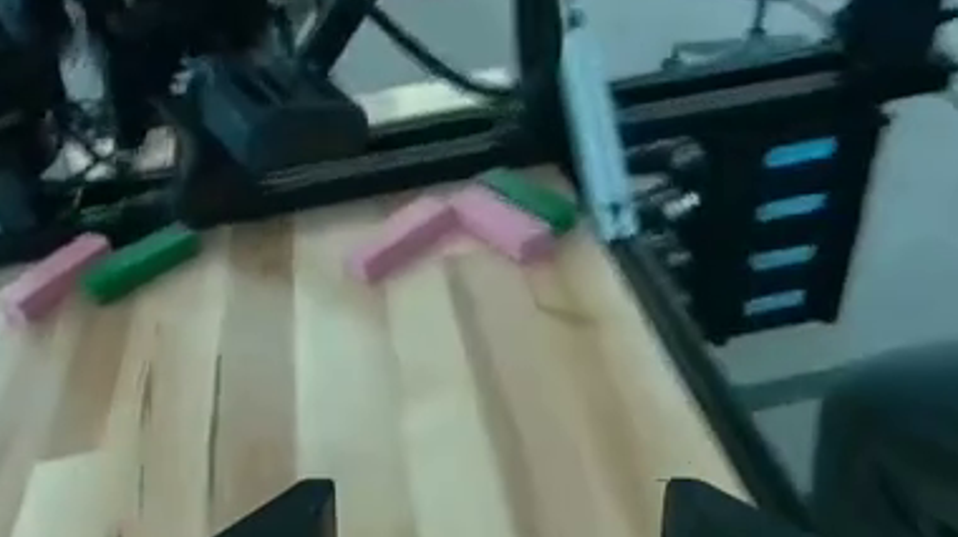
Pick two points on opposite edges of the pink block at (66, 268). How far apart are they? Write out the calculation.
Physical size ≈ 7.8 cm
Edges: (7, 315), (105, 239)
Size in the image = sqrt((105 - 7)^2 + (315 - 239)^2) = 124 px
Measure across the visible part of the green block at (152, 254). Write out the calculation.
Physical size ≈ 7.4 cm
Edges: (86, 293), (191, 233)
Size in the image = sqrt((191 - 86)^2 + (293 - 233)^2) = 121 px
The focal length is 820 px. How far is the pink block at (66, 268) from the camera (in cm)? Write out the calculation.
Depth = focal length * physical size / size in the image = 820 * 7.8 / 124 = 51.6 cm
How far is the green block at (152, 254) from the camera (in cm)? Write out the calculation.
Depth = focal length * physical size / size in the image = 820 * 7.4 / 121 = 50.1 cm
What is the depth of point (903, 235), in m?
1.898
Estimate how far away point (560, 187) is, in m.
0.528
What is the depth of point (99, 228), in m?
0.551
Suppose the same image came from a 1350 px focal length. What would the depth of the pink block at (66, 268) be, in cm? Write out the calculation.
Depth = focal length * physical size / size in the image = 1350 * 7.8 / 124 = 84.9 cm
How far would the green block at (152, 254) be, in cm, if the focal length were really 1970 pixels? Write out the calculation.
Depth = focal length * physical size / size in the image = 1970 * 7.4 / 121 = 120.5 cm
